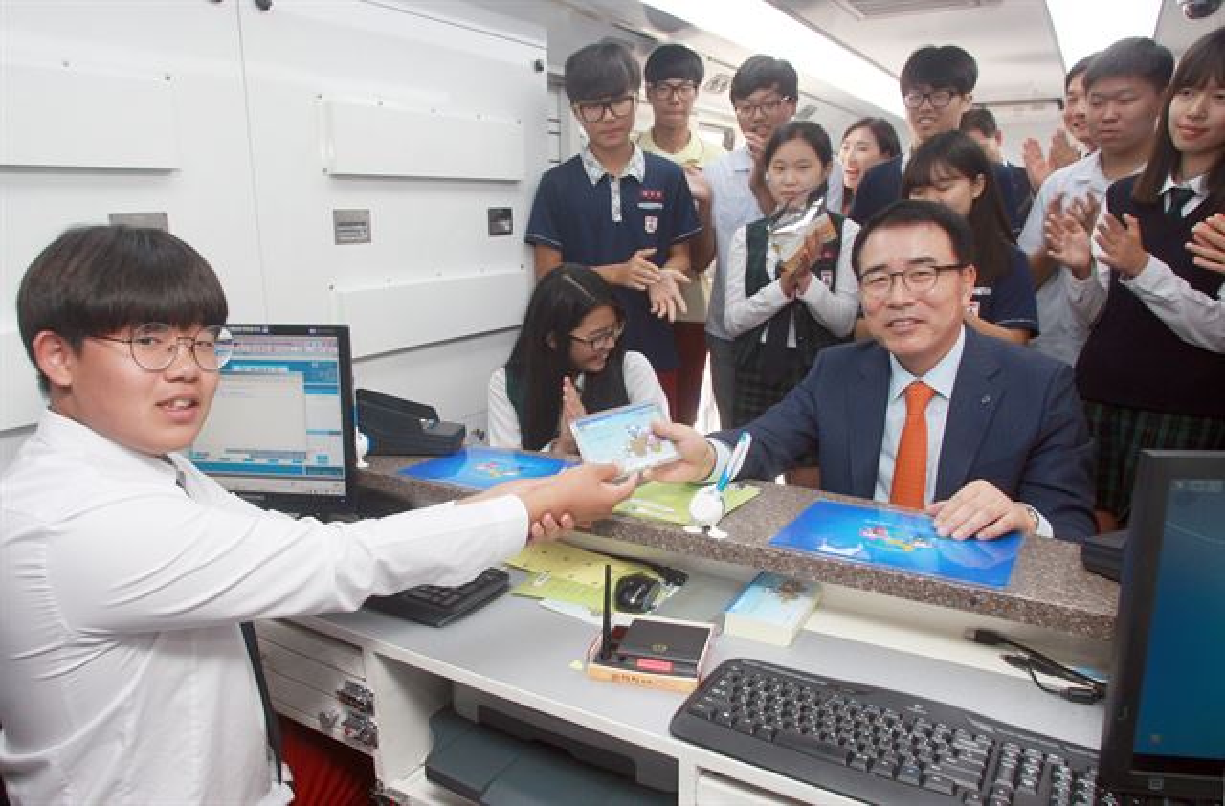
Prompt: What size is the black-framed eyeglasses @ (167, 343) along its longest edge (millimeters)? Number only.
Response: 152

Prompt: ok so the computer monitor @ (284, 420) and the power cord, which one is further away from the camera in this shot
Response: computer monitor

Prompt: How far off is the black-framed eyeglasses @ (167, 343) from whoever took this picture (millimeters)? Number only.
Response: 1055

